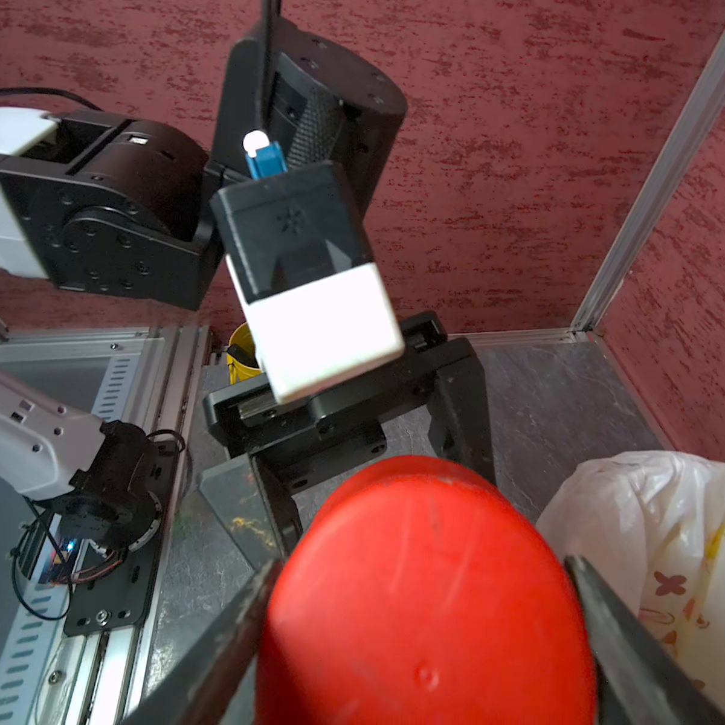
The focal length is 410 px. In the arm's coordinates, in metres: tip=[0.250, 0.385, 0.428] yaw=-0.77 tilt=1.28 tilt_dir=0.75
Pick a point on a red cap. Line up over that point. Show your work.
Red cap: pixel (426, 623)
Where the gripper would land: (419, 587)
Gap right in the picture ≈ -0.003 m
Gap up in the picture ≈ -0.013 m
Picture right, in the arm's axes = (cos(yaw), sin(yaw)) = (cos(-0.77), sin(-0.77)) = (0.718, -0.696)
Picture up, in the arm's axes = (-sin(yaw), cos(yaw)) = (0.696, 0.718)
Move = gap right × picture right + gap up × picture up = -0.003 × (0.718, -0.696) + (-0.013) × (0.696, 0.718) = (-0.011, -0.007) m
New position = tip + move = (0.250, 0.385) + (-0.011, -0.007) = (0.239, 0.378) m
Length of the move = √((-0.011)² + (-0.007)²) = 0.013 m
Already lined up (within 0.02 m)? 0.013 < 0.02, so yes
